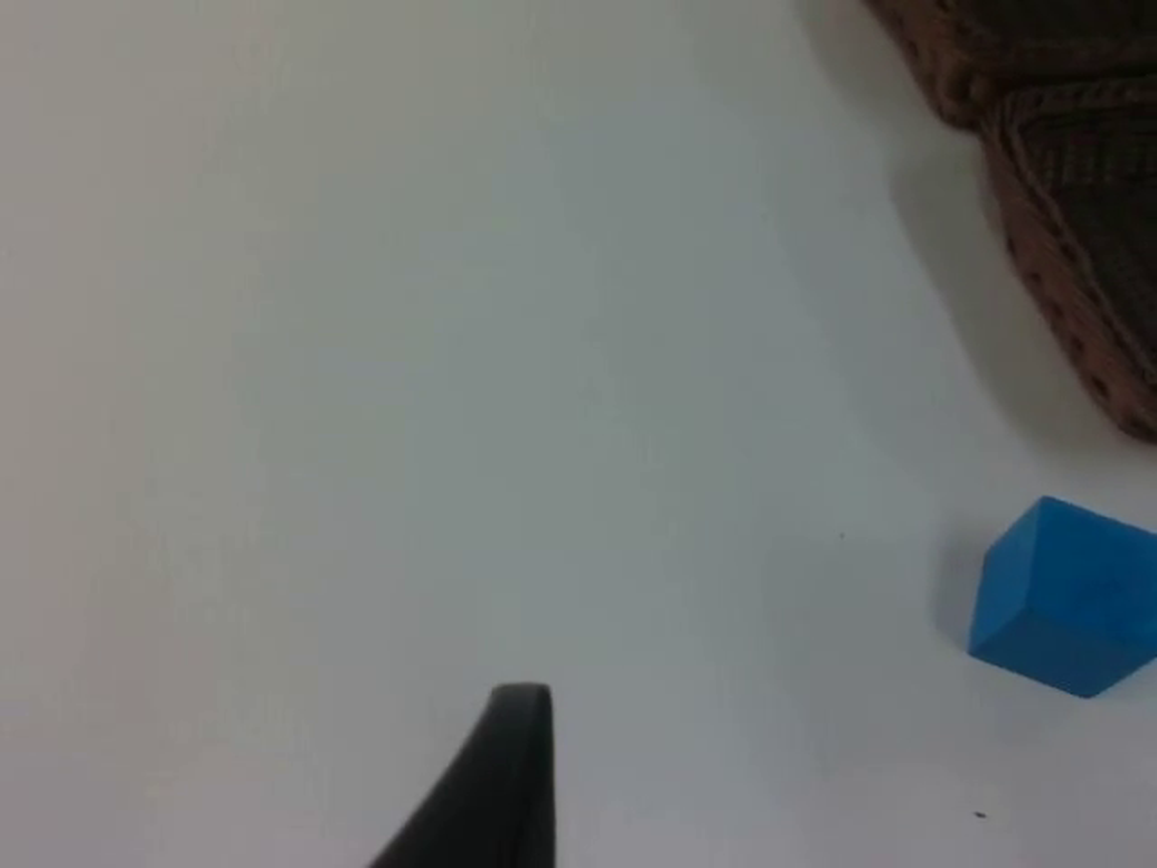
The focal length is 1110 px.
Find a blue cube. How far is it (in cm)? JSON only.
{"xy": [1065, 595], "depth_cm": 39.2}
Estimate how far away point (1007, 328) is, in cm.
51.5
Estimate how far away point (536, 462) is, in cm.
45.1
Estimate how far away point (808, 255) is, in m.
0.524
